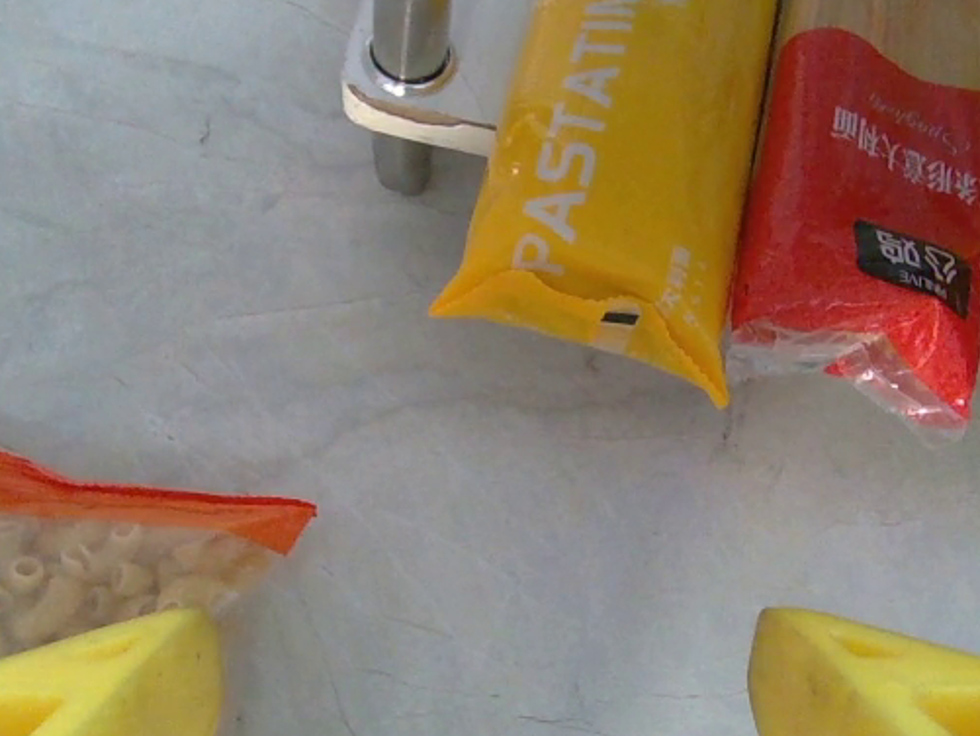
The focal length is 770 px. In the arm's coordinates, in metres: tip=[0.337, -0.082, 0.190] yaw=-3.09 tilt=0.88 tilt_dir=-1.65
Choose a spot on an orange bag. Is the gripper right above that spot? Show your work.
Orange bag: pixel (22, 556)
Where the gripper would land: (399, 679)
Gap right in the picture ≈ -0.105 m
Gap up in the picture ≈ 0.029 m
Picture right, in the arm's axes = (cos(yaw), sin(yaw)) = (cos(-3.09), sin(-3.09)) = (-0.999, -0.052)
Picture up, in the arm's axes = (-sin(yaw), cos(yaw)) = (0.052, -0.999)
Move = gap right × picture right + gap up × picture up = -0.105 × (-0.999, -0.052) + 0.029 × (0.052, -0.999) = (0.106, -0.024) m
Goal = tip + move = (0.337, -0.082) + (0.106, -0.024) = (0.443, -0.106) m
Distance to move = √(0.106² + (-0.024)²) = 0.109 m
Lined up (within 0.02 m)? 0.109 ≥ 0.02, so no
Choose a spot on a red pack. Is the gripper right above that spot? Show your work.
Red pack: pixel (873, 183)
Where the gripper would land: (399, 679)
Gap right in the picture ≈ 0.125 m
Gap up in the picture ≈ 0.130 m
Picture right, in the arm's axes = (cos(yaw), sin(yaw)) = (cos(-3.09), sin(-3.09)) = (-0.999, -0.052)
Picture up, in the arm's axes = (-sin(yaw), cos(yaw)) = (0.052, -0.999)
Move = gap right × picture right + gap up × picture up = 0.125 × (-0.999, -0.052) + 0.130 × (0.052, -0.999) = (-0.118, -0.136) m
Goal = tip + move = (0.337, -0.082) + (-0.118, -0.136) = (0.219, -0.218) m
Distance to move = √((-0.118)² + (-0.136)²) = 0.180 m
Lined up (within 0.02 m)? 0.180 ≥ 0.02, so no
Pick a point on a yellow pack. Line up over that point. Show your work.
Yellow pack: pixel (619, 145)
Where the gripper would land: (399, 679)
Gap right in the picture ≈ 0.049 m
Gap up in the picture ≈ 0.134 m
Picture right, in the arm's axes = (cos(yaw), sin(yaw)) = (cos(-3.09), sin(-3.09)) = (-0.999, -0.052)
Picture up, in the arm's axes = (-sin(yaw), cos(yaw)) = (0.052, -0.999)
Move = gap right × picture right + gap up × picture up = 0.049 × (-0.999, -0.052) + 0.134 × (0.052, -0.999) = (-0.042, -0.136) m
Goal = tip + move = (0.337, -0.082) + (-0.042, -0.136) = (0.295, -0.218) m
Distance to move = √((-0.042)² + (-0.136)²) = 0.142 m
Lined up before the move (within 0.02 m)? 0.142 ≥ 0.02, so no
